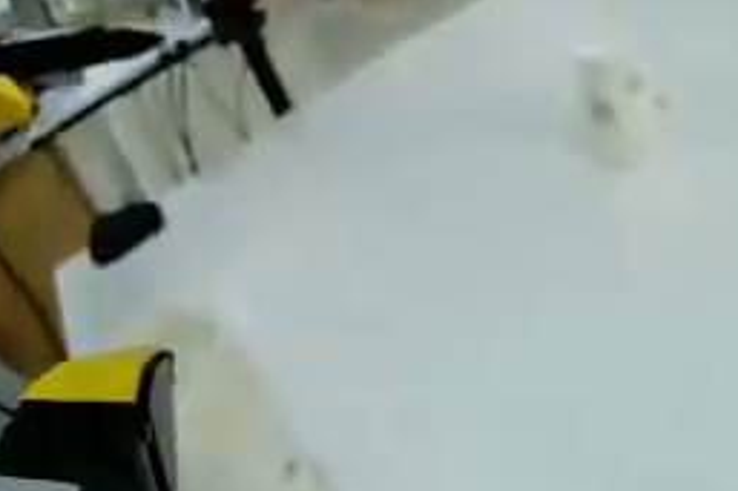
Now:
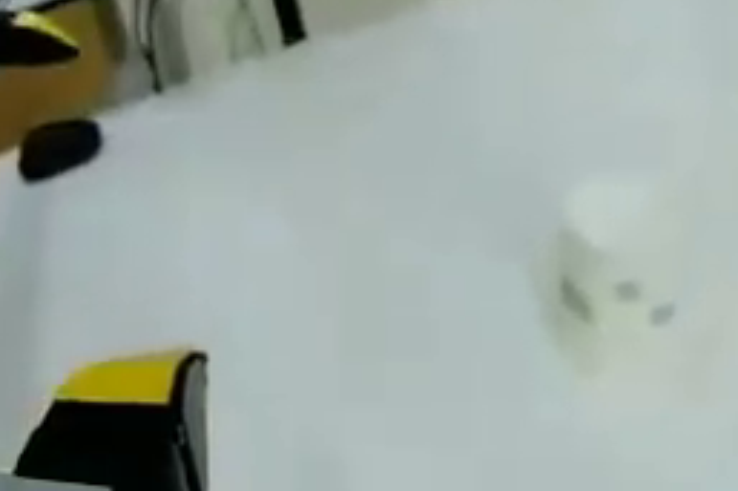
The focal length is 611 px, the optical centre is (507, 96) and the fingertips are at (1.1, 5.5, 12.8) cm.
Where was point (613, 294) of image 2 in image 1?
[625, 88]
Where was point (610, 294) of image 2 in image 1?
[623, 89]
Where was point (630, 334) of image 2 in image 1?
[645, 120]
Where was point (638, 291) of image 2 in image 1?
[642, 83]
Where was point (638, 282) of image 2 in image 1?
[640, 75]
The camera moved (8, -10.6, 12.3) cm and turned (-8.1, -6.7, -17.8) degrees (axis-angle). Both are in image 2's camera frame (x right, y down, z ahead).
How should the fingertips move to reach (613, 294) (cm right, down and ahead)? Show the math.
Match in image 1: (625, 88)
Lens distortion: small
With the camera's turn undone = (625, 88) rotated by (8.1, 6.7, 17.8) degrees = (712, 50)
Disparity in y = 50 − 294 = -244 px
Pixels from centre = 50 − 96 = -46 px
Depth = (focal length × move down − pixels from centre × move ahead) / disparity = (611 × (-10.6) − (-46) × 12.3) / (-244) = (-6476.6 − (-565.8)) / (-244) = -5910.8 / (-244) = 24.2 cm
Right of the camera ≈ 4.4 cm
Down from the camera ≈ 8.2 cm
From the fingertips = (right, down, depth) − fingertips = (4.4, 8.2, 24.2) − (1.1, 5.5, 12.8) = (3.3, 2.7, 11.4) cm
Between the fingers? no
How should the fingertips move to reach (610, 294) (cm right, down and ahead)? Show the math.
Match in image 1: (623, 89)
Lens distortion: small
With the camera's turn undone = (623, 89) rotated by (8.1, 6.7, 17.8) degrees = (709, 50)
Disparity in y = 50 − 294 = -244 px
Pixels from centre = 50 − 96 = -46 px
Depth = (focal length × move down − pixels from centre × move ahead) / disparity = (611 × (-10.6) − (-46) × 12.3) / (-244) = (-6476.6 − (-565.8)) / (-244) = -5910.8 / (-244) = 24.2 cm
Right of the camera ≈ 4.3 cm
Down from the camera ≈ 8.2 cm
From the fingertips = (right, down, depth) − fingertips = (4.3, 8.2, 24.2) − (1.1, 5.5, 12.8) = (3.2, 2.7, 11.4) cm
Between the fingers? no
